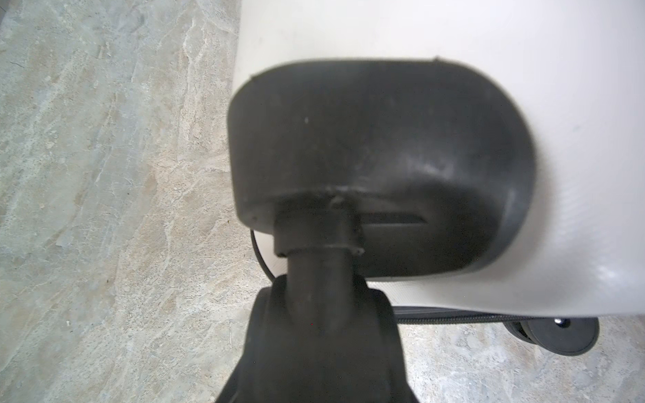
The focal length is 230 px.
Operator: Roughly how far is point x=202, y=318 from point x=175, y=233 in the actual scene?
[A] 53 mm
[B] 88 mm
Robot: [B]
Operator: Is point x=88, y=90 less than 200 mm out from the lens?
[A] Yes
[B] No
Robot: [B]
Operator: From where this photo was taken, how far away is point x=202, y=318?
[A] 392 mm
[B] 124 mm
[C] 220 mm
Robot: [C]
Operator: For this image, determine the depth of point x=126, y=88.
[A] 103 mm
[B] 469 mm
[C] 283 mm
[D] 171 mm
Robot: [C]
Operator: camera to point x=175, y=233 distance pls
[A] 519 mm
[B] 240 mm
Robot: [B]
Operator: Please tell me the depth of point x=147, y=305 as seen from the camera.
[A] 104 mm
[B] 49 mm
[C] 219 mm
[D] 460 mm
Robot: [C]
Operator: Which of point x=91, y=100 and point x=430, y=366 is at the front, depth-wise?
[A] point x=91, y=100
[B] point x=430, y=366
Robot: [B]
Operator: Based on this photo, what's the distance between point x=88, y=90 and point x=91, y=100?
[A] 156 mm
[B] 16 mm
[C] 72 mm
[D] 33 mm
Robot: [B]
